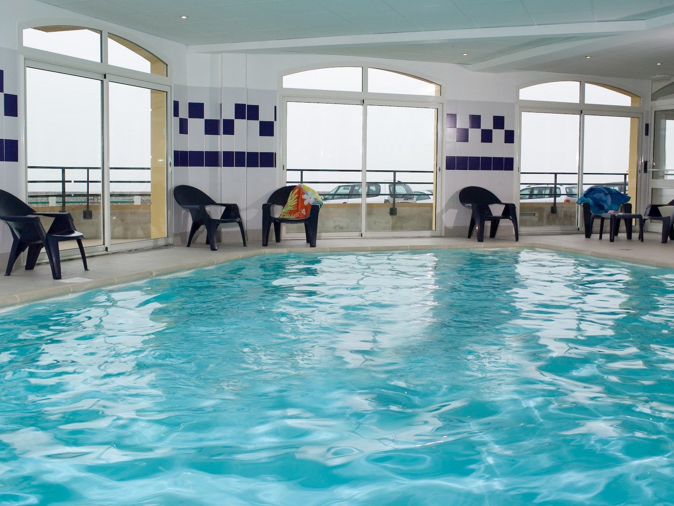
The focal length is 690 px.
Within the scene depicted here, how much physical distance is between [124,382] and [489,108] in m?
7.79

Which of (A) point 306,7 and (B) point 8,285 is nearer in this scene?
(B) point 8,285

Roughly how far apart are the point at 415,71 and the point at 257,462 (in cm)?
778

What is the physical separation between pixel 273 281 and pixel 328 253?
6.77ft

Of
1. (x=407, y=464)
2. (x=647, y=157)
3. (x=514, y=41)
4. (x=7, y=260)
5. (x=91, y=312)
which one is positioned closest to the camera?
(x=407, y=464)

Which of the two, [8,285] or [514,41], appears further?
[514,41]

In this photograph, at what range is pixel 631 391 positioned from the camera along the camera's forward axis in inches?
122

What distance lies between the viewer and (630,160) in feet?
35.3

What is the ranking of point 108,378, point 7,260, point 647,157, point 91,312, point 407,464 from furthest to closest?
point 647,157, point 7,260, point 91,312, point 108,378, point 407,464

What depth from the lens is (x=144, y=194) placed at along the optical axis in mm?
8086

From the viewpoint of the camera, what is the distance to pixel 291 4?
6320 millimetres

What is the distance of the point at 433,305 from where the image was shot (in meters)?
5.06

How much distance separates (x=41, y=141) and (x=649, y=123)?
8724 mm

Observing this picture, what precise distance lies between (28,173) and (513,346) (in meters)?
4.91

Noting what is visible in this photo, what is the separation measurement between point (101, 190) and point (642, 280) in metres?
5.49

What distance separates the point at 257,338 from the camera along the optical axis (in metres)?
4.06

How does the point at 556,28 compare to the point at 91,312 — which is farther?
the point at 556,28

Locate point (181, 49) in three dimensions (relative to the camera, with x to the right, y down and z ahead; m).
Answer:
(-1.88, -2.45, 8.35)

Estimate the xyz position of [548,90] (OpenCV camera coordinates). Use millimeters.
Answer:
(3140, -2417, 10129)

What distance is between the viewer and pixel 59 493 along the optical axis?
219 cm

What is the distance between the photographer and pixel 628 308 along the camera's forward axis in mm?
4893

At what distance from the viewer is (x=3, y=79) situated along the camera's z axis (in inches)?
242

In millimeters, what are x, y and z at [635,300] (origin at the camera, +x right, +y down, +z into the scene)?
(2290, 362, 5215)
